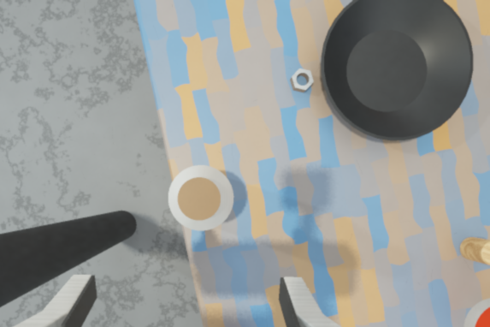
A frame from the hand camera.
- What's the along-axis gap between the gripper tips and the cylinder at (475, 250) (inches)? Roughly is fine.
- 7 in
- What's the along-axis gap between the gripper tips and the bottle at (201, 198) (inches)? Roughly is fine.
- 4 in
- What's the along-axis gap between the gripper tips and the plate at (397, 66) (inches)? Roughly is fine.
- 10 in
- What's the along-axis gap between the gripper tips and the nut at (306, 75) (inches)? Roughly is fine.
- 10 in
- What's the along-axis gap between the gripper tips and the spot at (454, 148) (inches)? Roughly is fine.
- 10 in
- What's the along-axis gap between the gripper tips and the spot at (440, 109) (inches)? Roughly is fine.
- 9 in
